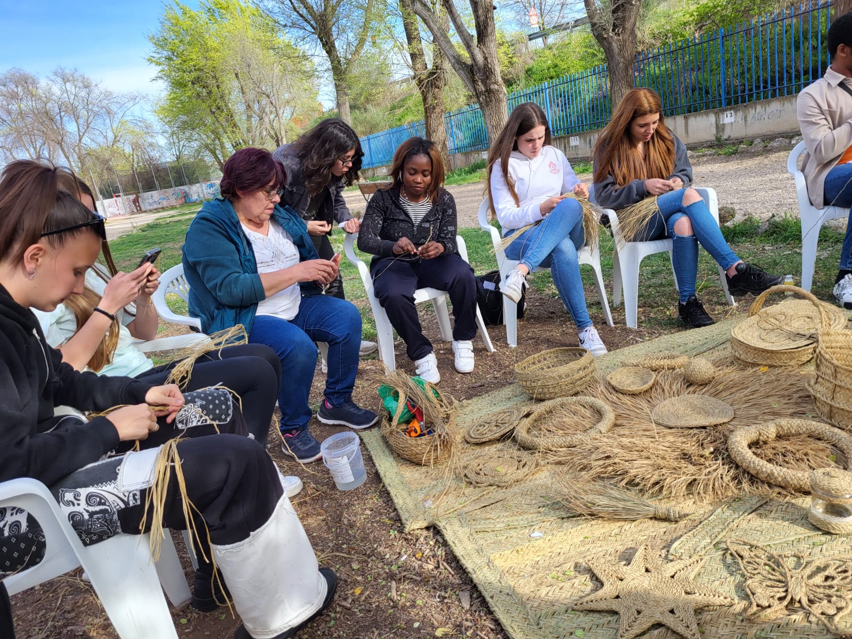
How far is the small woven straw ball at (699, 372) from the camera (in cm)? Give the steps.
Opposite edges: (683, 370), (716, 370)
Actual span across the view ≈ 14.9 cm
Apparent span = 716 - 683 = 33 px
Focal length ≈ 560 px
Depth = focal length * actual span / apparent span = 560 * 14.9 / 33 = 252.8 cm
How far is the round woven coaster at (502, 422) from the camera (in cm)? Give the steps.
Opposite edges: (465, 433), (531, 410)
Actual span across the view ≈ 31.7 cm
Apparent span = sqrt((531 - 465)^2 + (433 - 410)^2) = 70 px
Depth = focal length * actual span / apparent span = 560 * 31.7 / 70 = 253.6 cm
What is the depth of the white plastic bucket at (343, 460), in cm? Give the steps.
Opposite edges: (337, 433), (349, 490)
Actual span across the view ≈ 24.3 cm
Apparent span = sqrt((349 - 337)^2 + (490 - 433)^2) = 58 px
Depth = focal length * actual span / apparent span = 560 * 24.3 / 58 = 234.6 cm
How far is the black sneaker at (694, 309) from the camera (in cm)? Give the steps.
Opposite edges: (690, 296), (710, 325)
Actual span across the view ≈ 21.3 cm
Apparent span = sqrt((710 - 690)^2 + (325 - 296)^2) = 35 px
Depth = focal length * actual span / apparent span = 560 * 21.3 / 35 = 340.8 cm
